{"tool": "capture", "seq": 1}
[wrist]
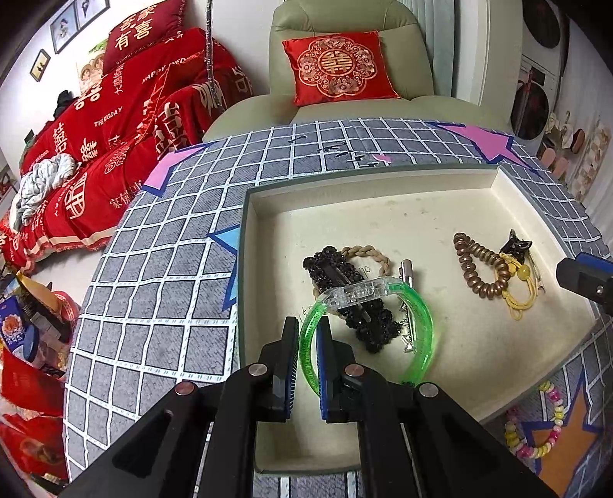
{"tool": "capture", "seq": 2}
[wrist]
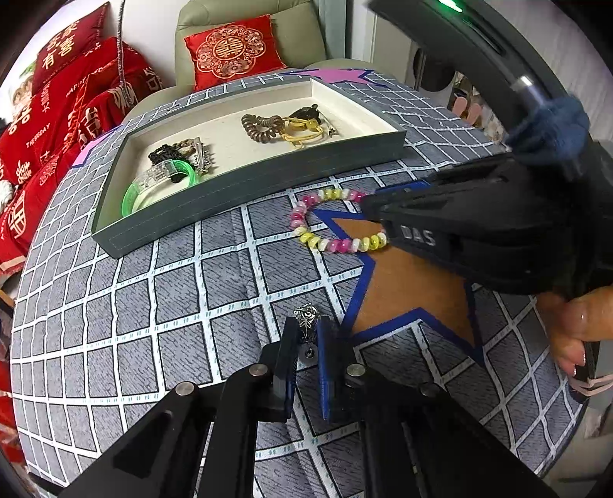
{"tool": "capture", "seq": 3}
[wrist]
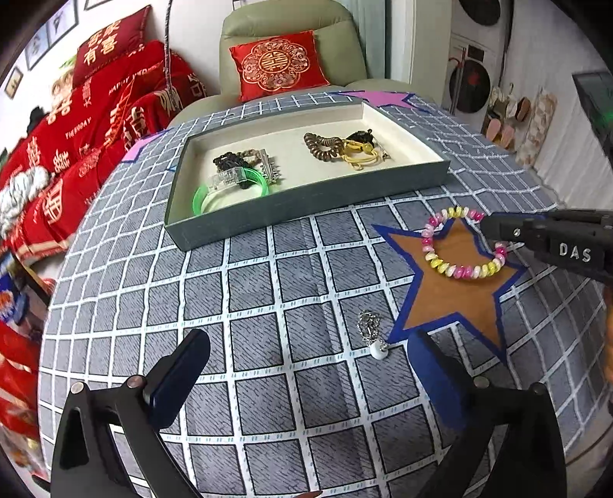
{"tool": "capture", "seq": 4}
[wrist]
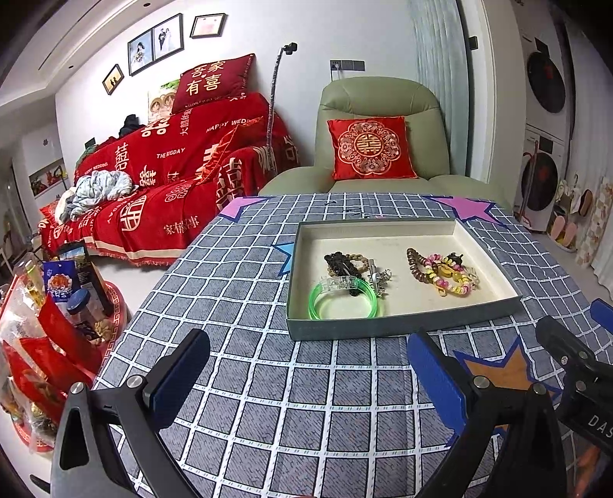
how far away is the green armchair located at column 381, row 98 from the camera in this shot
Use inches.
~44.5 in
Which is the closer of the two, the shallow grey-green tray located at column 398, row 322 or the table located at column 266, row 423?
the table
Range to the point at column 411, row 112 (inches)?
~44.2 in
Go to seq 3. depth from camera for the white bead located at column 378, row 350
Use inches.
~5.5 in
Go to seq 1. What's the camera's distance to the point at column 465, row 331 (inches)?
~5.2 in
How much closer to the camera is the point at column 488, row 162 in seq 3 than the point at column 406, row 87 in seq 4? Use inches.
31.8 in
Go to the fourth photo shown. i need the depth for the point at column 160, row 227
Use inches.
~45.6 in
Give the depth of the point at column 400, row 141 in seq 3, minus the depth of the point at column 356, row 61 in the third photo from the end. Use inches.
-16.9 in
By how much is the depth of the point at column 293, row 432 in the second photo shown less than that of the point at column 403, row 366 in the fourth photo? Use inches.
4.0 in
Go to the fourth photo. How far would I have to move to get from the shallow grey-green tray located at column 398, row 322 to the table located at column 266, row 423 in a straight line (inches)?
~6.2 in
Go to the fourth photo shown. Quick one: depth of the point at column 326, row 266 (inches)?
~13.4 in
